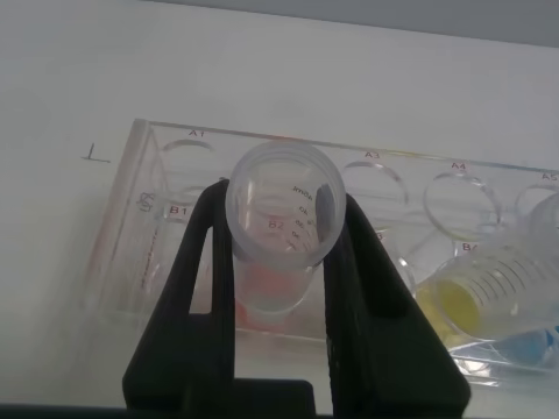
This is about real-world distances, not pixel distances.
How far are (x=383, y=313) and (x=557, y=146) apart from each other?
0.256 m

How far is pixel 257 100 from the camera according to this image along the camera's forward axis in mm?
267

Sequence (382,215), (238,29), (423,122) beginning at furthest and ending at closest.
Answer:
(238,29)
(423,122)
(382,215)

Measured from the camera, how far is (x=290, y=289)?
0.391ft

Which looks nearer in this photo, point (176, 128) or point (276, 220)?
point (276, 220)

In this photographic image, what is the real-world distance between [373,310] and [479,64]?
286 millimetres

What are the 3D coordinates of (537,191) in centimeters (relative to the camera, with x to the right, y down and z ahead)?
(15.6, -1.1, 24.4)

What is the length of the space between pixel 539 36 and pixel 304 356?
30.7cm

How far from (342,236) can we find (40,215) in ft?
0.627

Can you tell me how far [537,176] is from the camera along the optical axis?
0.253 meters

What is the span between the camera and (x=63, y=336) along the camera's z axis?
181mm

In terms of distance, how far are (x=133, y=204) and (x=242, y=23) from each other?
0.177m

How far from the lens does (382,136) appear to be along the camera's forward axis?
0.853 ft

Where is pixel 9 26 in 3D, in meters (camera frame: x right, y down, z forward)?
(-0.214, -0.146, 0.281)

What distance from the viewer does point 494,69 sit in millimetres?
301

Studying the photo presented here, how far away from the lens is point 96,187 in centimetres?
22.2

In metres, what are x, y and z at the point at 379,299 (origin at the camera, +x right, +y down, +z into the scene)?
(0.022, 0.020, 0.087)

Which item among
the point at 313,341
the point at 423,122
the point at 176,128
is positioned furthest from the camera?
the point at 423,122

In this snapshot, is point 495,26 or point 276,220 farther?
point 495,26

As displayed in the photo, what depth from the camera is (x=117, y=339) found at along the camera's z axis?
0.601ft

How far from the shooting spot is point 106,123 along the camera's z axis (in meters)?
0.245

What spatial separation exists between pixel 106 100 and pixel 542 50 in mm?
336

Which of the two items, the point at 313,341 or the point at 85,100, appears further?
the point at 85,100
